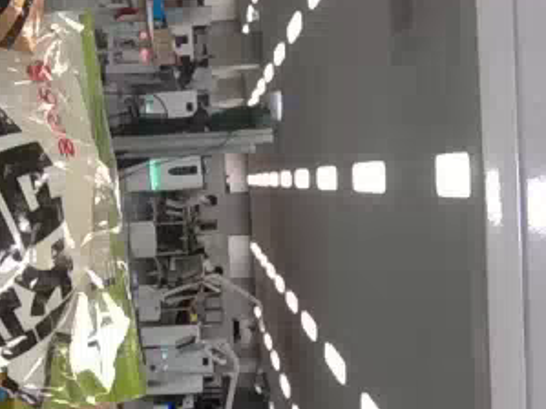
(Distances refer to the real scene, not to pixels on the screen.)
How far is it from point [503, 397] over to point [495, 340]?
Answer:
2.4 cm.
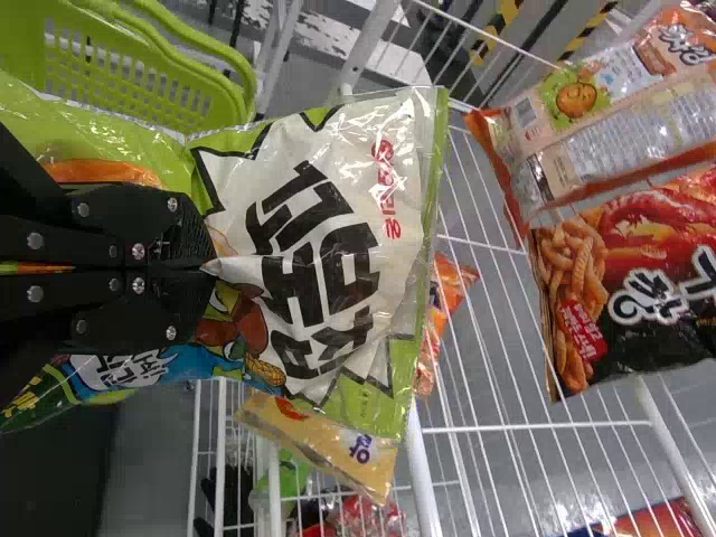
How far is it from point [608, 265] over to point [590, 192]?
Answer:
9.2 cm.
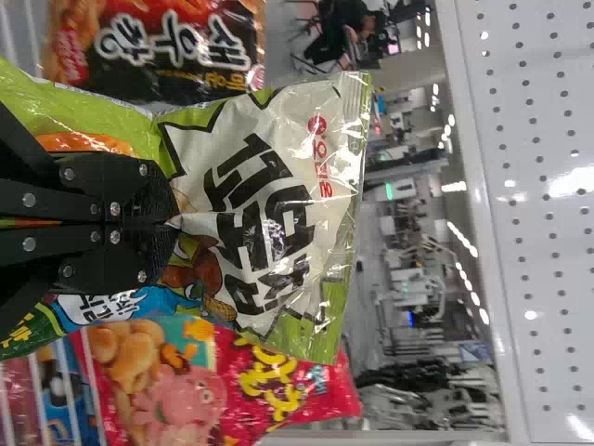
How far is it from point [59, 386] over to the black bag near [158, 46]?
Answer:
35.6 cm.
